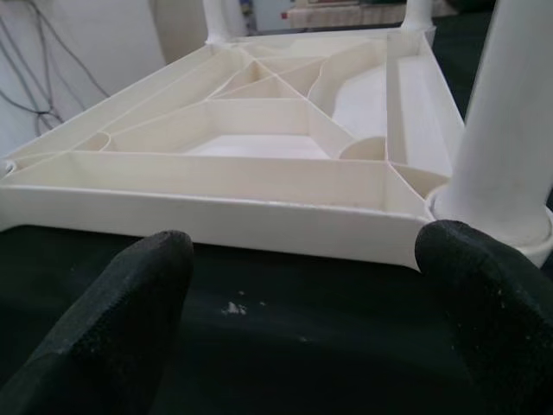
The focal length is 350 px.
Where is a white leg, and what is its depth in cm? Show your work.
Pixel: (417, 17)
Edge pixels: (405, 15), (431, 15)
Apparent span = 431 − 405 = 26 px
Physical span ≈ 3.5 cm
Depth = focal length × physical span ÷ apparent span = 350 × 3.5 ÷ 26 = 47.1 cm
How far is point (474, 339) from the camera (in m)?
0.07
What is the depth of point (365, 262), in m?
0.16
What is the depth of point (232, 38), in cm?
60.3
